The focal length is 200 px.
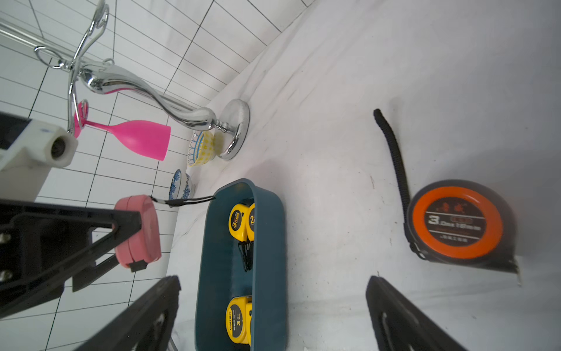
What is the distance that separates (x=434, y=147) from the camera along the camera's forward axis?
178 mm

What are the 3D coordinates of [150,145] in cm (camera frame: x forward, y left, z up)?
(46.9, 29.3, 6.8)

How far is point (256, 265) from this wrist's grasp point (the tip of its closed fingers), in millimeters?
149

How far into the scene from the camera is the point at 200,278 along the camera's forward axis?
339 millimetres

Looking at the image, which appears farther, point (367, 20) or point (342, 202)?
point (367, 20)

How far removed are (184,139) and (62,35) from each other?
421 millimetres

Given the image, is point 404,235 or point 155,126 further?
point 155,126

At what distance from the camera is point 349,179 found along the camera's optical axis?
23.6 cm

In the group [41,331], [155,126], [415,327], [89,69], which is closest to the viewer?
[415,327]

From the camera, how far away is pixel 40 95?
581 millimetres

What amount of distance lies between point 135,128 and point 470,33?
22.24 inches

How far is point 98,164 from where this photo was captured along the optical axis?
2.110ft

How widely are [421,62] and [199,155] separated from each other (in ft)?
1.572

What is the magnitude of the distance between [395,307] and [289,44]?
1.444 feet

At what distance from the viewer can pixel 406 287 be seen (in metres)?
0.173

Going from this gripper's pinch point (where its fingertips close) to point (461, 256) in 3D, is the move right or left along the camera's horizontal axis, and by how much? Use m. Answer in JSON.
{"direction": "right", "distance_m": 0.122}

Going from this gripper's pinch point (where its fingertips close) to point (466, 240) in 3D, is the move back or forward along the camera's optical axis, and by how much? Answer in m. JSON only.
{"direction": "forward", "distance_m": 0.032}

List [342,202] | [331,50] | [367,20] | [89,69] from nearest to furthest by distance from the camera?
[342,202]
[367,20]
[331,50]
[89,69]

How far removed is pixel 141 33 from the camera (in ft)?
1.726

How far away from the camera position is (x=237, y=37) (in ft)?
1.600

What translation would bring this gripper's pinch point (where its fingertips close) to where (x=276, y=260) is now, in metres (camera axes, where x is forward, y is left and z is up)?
(0.169, -0.004, -0.055)

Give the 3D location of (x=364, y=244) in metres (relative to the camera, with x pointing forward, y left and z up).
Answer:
(0.207, -0.097, -0.067)

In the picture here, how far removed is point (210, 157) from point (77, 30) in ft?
1.600

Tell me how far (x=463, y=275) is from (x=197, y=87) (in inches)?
30.93

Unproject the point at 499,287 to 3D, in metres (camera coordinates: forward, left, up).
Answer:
(0.135, -0.155, -0.071)

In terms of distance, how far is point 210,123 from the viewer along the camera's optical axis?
471 mm

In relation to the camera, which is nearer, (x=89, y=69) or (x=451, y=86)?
(x=451, y=86)
